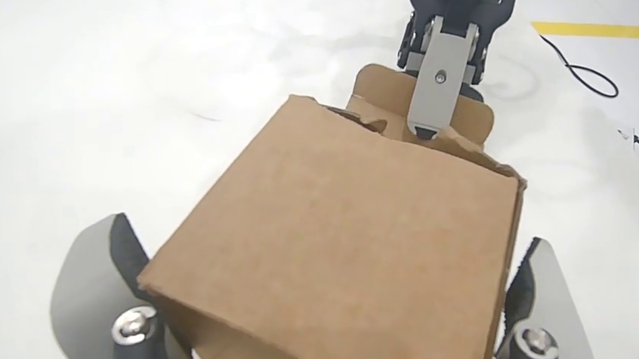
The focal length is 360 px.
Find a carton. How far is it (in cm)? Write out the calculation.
Position in the image: (342, 273)
Edges: (221, 176), (501, 308)
Size in pixels = √((501 − 221)² + (308 − 176)²) = 310 px
True size ≈ 8.4 cm
Depth = focal length × true size ÷ size in pixels = 360 × 8.4 ÷ 310 = 9.8 cm
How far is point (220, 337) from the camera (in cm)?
8.8
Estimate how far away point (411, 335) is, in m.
0.083
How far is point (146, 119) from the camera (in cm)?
21.8
